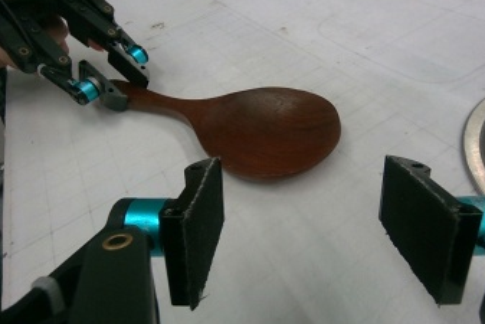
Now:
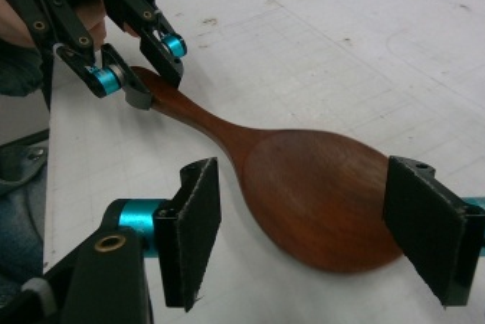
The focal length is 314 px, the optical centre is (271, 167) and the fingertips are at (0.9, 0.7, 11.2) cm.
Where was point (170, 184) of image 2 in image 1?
[122, 169]
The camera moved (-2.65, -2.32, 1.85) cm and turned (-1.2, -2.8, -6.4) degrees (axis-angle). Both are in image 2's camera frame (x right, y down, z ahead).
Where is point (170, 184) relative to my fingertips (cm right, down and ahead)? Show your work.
In image 1: (122, 169)
Lens distortion: small
With the camera's turn undone = (122, 169) rotated by (1.2, 2.8, 6.4) degrees = (141, 147)
Shift in y = 147 - 184 = -37 px
Pixels from centre = 147 - 167 = -20 px
Depth = (focal length * move down - pixels from centre * move ahead) / shift = (314 * (-2.32) - (-20) * 1.85) / (-37) = (-728.48 - (-37)) / (-37) = -691.48 / (-37) = 18.7 cm
Right of the camera = (x - centre x) * depth / focal length = (170 - 271) * 18.7 / 314 = -6.0 cm
Down from the camera = (y - centre y) * depth / focal length = (184 - 167) * 18.7 / 314 = 1.0 cm
Offset = (right, down, depth) - fingertips = (-6.0, 1.0, 18.7) - (0.9, 0.7, 11.2) = (-6.9, 0.3, 7.5) cm
Between the fingers? no
